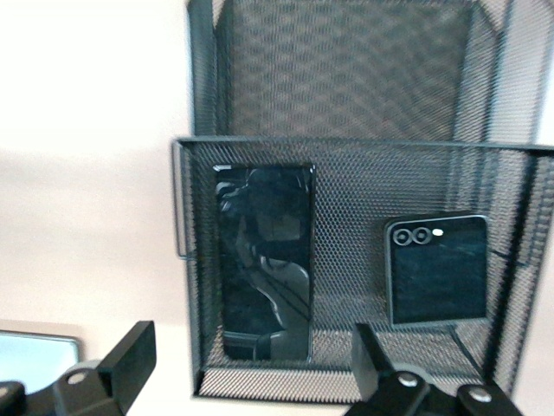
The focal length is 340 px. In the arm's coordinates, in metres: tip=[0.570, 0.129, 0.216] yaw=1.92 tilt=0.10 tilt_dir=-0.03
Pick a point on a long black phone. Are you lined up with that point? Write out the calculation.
Long black phone: pixel (266, 261)
Spot straight below the gripper: (267, 266)
Offset right in the image ≈ -0.001 m
Offset up in the image ≈ 0.005 m
Image right, in the arm's axes = (cos(yaw), sin(yaw)) = (cos(1.92), sin(1.92)) = (-0.342, 0.940)
Image up, in the arm's axes = (-sin(yaw), cos(yaw)) = (-0.940, -0.342)
Move = offset right × image right + offset up × image up = -0.001 × (-0.342, 0.940) + 0.005 × (-0.940, -0.342) = (-0.004, -0.003) m
Target = tip + move = (0.570, 0.129) + (-0.004, -0.003) = (0.566, 0.126) m
Length of the move = √((-0.004)² + (-0.003)²) = 0.005 m
Lined up (within 0.02 m)? 0.005 < 0.02, so yes
